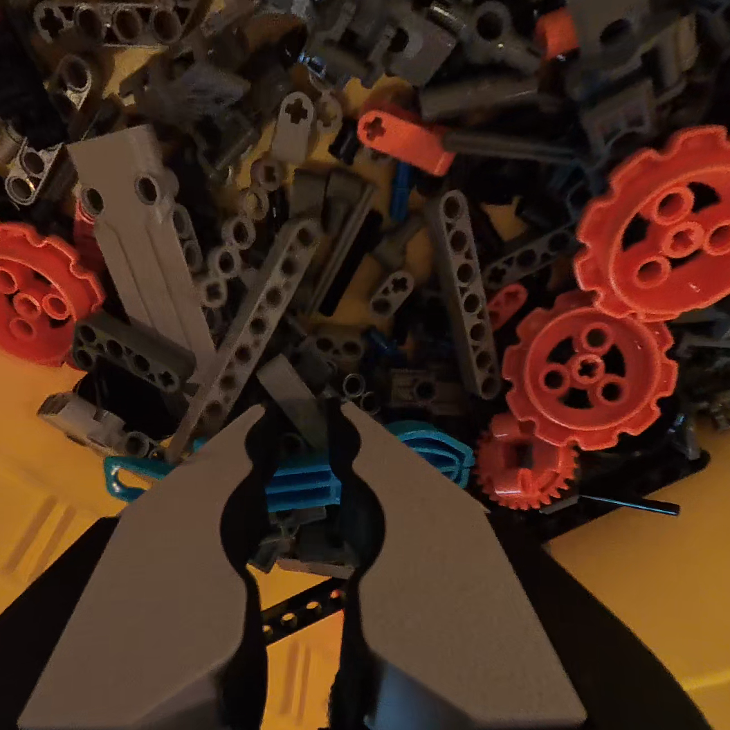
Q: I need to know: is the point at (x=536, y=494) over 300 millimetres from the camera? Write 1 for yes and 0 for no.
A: 0
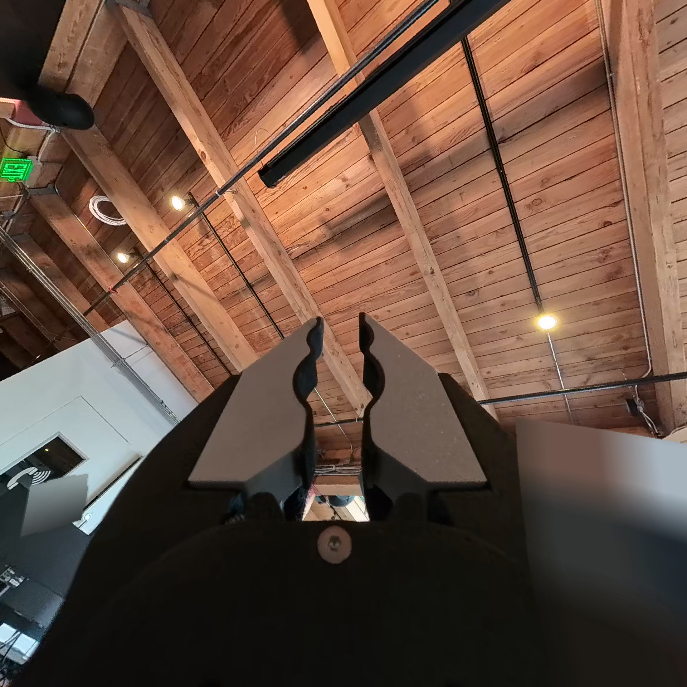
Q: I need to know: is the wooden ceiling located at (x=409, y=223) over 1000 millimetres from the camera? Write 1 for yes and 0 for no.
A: 1
